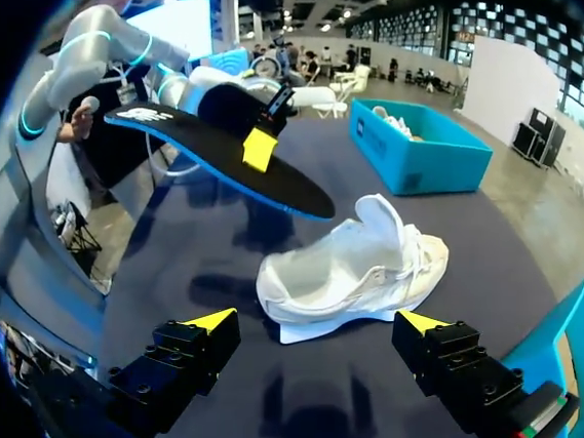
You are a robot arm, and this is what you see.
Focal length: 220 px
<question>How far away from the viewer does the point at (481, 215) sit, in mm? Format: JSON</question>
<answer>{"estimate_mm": 382}</answer>
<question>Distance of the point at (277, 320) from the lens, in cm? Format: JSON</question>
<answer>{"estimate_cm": 22.1}</answer>
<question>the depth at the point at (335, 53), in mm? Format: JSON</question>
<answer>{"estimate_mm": 5178}</answer>
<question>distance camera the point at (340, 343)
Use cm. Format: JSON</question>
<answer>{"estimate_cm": 24.3}</answer>
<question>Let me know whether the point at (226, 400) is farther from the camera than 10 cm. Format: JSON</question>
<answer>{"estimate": true}</answer>
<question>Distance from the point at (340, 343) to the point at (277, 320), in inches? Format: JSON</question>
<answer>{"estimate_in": 3.7}</answer>
